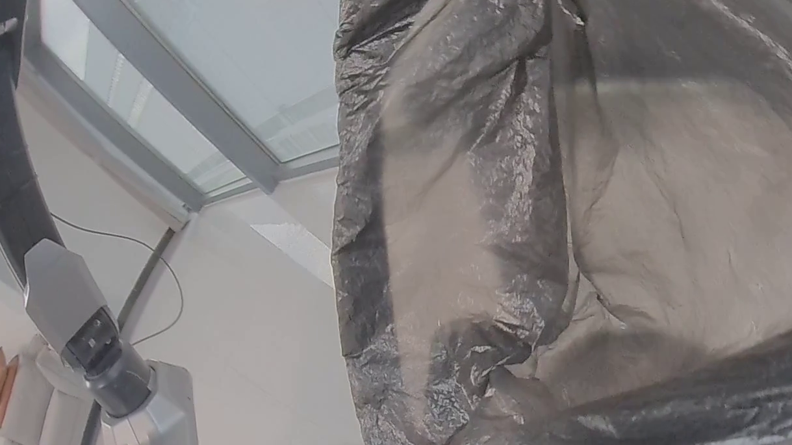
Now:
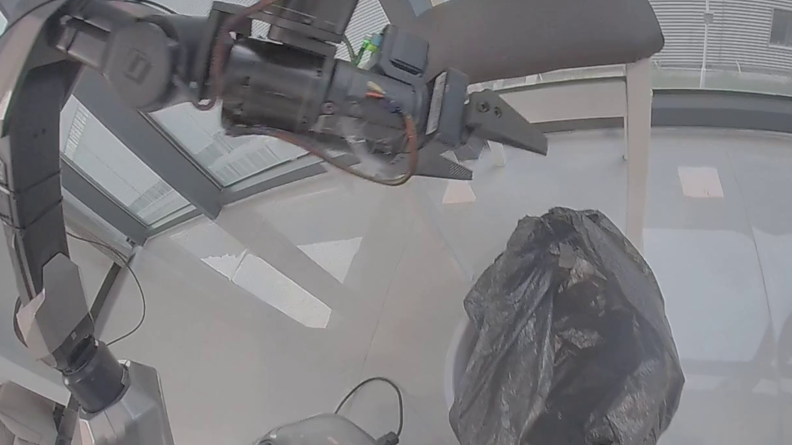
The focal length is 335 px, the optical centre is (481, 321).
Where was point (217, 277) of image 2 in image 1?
[268, 253]
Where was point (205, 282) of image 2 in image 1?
[256, 257]
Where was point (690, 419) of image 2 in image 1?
out of view
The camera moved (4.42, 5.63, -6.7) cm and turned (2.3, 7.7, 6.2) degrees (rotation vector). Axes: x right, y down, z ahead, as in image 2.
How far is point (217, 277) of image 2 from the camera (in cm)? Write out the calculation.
Match in image 1: (268, 253)
Lens distortion: too large to triangulate
Estimated depth: about 116.0 cm
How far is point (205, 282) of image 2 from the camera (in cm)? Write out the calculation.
Match in image 1: (256, 257)
Lens distortion: too large to triangulate
Estimated depth: about 118.8 cm
